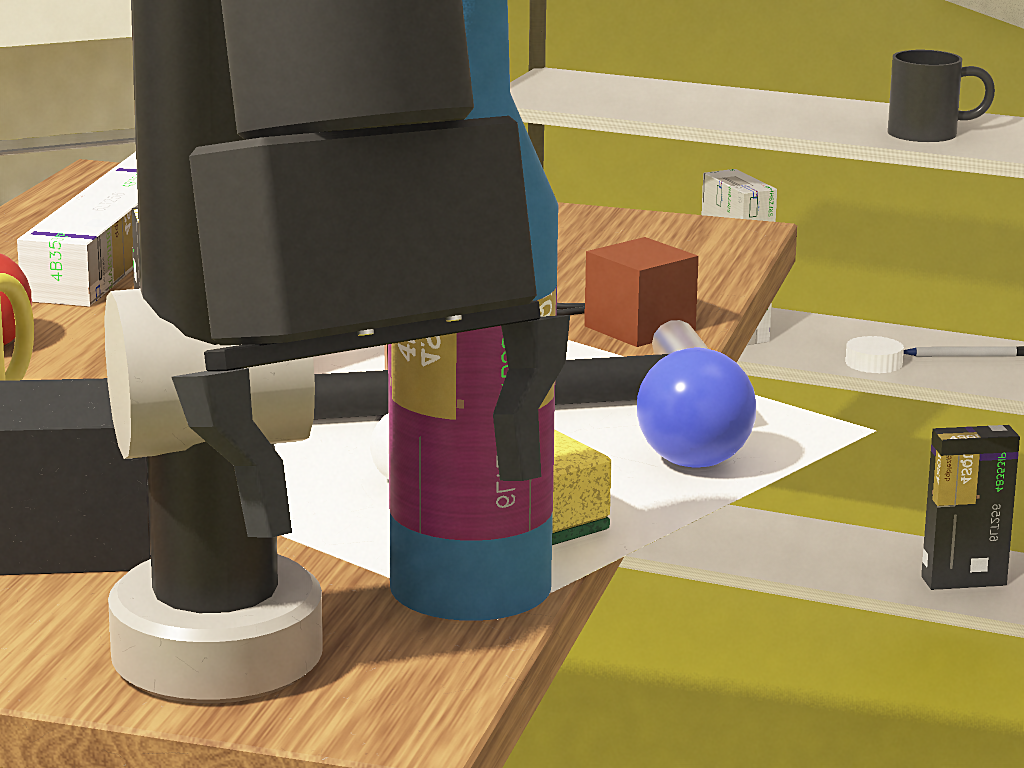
- the ball at 696,407 or the block at 639,289 nearer to camera
- The ball.
- Compare the surface at 179,153 with the surface at 377,163: which one is closer to the camera?
- The surface at 377,163.
- does the surface at 902,362 sit further than 4 m away from the lens
Reply YES or NO.
- NO.
- What's the distance to the surface at 332,717 from the camera position?
- 1.06 m.
- From this vantage point, how far off is the surface at 642,334?
- 1.49 m.
- Is it more than 0.7 m from the camera to the surface at 94,365? Reply YES or NO.
- YES.
